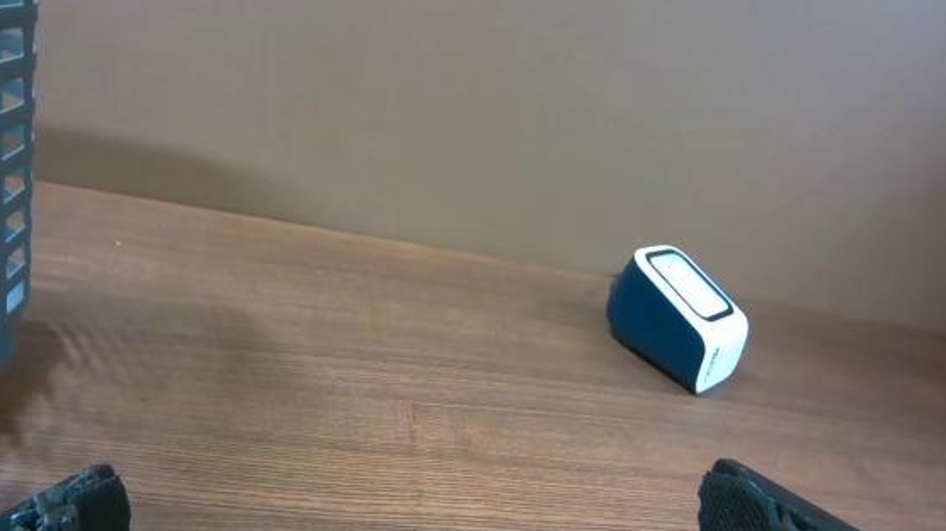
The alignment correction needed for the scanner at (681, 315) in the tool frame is 23.0 cm right and 14.9 cm down.
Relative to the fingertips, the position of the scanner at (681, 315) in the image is higher.
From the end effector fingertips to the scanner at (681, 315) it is 44.4 cm.
